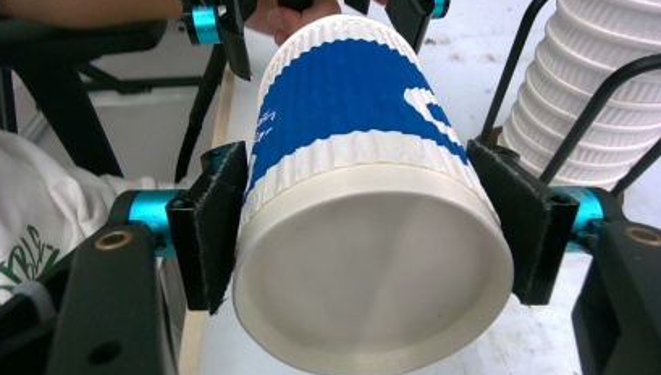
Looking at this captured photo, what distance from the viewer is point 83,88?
1.387ft

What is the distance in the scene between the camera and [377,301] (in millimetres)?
83

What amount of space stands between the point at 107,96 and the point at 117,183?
1.29 m

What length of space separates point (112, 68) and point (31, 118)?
401 mm

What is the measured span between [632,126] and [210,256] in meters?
0.21

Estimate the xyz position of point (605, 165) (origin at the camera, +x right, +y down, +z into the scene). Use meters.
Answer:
(0.157, -0.012, 0.200)

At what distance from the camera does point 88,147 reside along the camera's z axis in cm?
47.4

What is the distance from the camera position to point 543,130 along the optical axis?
0.20 m

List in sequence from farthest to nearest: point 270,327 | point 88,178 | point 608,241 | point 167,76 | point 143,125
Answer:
point 167,76 > point 143,125 > point 88,178 > point 270,327 > point 608,241

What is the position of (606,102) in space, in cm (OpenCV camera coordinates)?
(13.6, -4.2, 17.3)

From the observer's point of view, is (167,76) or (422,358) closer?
(422,358)

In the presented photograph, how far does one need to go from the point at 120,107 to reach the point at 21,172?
1.25m

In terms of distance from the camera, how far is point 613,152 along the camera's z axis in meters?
0.19

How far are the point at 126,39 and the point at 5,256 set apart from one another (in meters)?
0.25

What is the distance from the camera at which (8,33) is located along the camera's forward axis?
14.36 inches

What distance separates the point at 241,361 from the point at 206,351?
2.2 centimetres

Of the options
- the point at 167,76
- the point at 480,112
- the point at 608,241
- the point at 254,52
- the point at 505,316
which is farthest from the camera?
the point at 167,76

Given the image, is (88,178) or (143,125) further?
(143,125)

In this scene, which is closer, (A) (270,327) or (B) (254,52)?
(A) (270,327)

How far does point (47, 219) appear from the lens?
0.877 feet

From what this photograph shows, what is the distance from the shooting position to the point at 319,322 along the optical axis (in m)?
0.09

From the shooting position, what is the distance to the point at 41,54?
369 mm

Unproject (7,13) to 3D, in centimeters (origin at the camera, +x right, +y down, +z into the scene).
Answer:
(-33.9, -18.2, 36.4)
